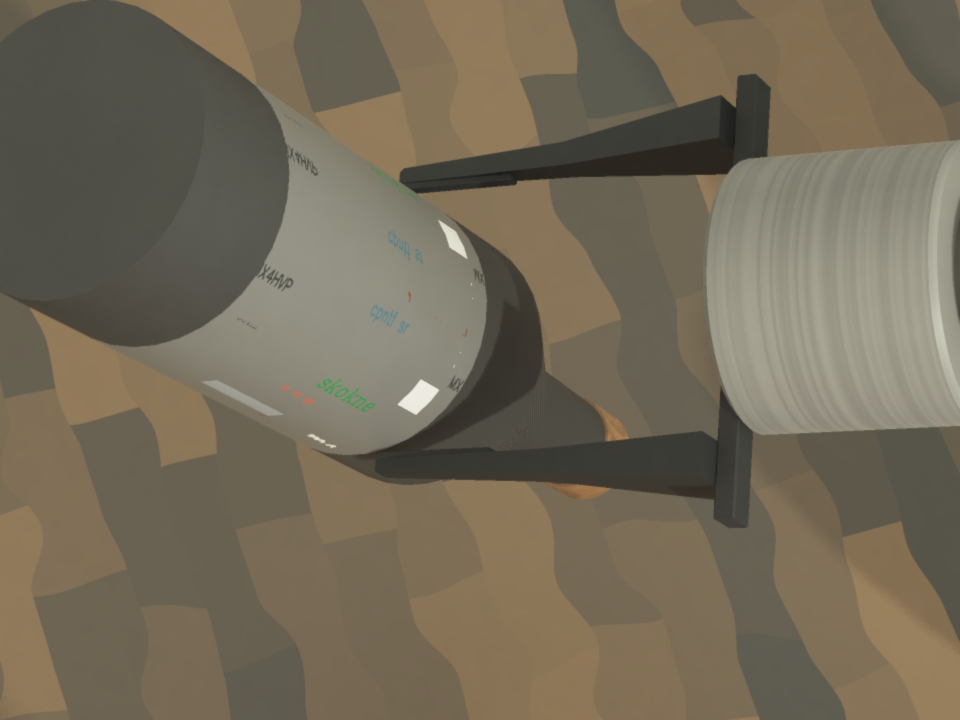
Camera distance of the surface at <628, 418> in cm?
Answer:
113.0 centimetres.
Which is nearer to us in this shot, the bottle at pixel <259, 253> or the surface at <438, 18>?
Answer:
The bottle at pixel <259, 253>.
Calculate the distance from the surface at <628, 418> to the bottle at pixel <259, 253>. Give it in cm.
Answer:
38.3 centimetres.
In this picture, how far from the camera is the surface at <586, 392> in cm?
Answer:
113.6 centimetres.
Which is the closer of the two, the surface at <168, 330> or the surface at <606, 438>?
Answer:
The surface at <168, 330>.
Where along the depth axis is the surface at <310, 204>, counting from the camera in cm?
Answer:
78.1 centimetres.
